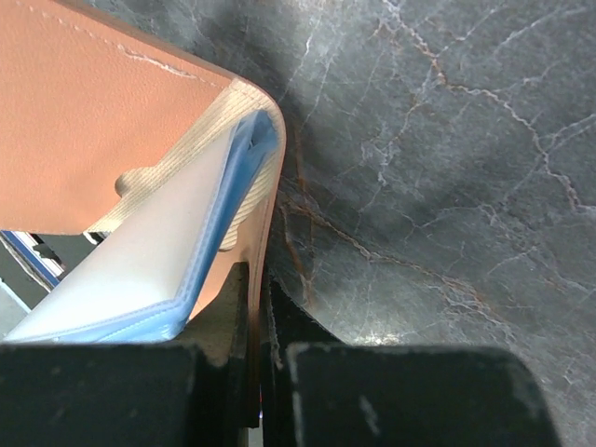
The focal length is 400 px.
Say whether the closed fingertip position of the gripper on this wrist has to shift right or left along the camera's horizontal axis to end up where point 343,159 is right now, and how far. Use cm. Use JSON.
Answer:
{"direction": "right", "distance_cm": 2.9}

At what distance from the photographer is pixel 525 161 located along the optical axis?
0.337 ft

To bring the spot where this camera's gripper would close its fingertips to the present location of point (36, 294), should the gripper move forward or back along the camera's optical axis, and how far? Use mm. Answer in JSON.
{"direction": "forward", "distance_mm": 97}

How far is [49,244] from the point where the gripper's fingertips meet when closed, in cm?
14.1

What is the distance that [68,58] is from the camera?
9.6 cm

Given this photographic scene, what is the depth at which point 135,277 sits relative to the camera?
97 millimetres

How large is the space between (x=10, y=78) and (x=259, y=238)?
0.079 m

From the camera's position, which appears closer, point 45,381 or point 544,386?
point 45,381

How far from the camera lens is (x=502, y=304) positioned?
124 mm

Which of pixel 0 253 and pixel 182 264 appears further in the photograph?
pixel 0 253

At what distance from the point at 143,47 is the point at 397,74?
0.065 m

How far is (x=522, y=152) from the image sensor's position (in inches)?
4.02

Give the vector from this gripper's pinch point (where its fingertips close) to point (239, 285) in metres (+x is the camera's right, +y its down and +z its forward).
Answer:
(-0.001, 0.001, -0.033)

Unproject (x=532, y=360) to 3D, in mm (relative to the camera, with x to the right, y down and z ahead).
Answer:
(71, 42, 129)

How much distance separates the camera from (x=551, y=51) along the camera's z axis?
0.298 ft

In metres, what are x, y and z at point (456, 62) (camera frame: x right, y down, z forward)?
(0.037, -0.038, 0.098)

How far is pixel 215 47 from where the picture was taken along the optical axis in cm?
11.9

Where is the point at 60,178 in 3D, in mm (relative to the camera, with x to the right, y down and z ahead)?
(-80, -15, 128)

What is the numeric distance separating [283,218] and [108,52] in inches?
2.89

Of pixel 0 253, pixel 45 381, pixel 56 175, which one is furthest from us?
pixel 0 253

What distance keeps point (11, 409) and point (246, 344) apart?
0.163 ft

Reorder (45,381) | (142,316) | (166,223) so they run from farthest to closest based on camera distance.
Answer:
1. (166,223)
2. (142,316)
3. (45,381)

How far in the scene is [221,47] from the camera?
0.389 feet

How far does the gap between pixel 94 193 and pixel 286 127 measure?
74 mm

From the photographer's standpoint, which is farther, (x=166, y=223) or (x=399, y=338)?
(x=399, y=338)

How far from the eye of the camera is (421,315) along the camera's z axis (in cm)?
13.7

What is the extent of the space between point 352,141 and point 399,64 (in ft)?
0.077
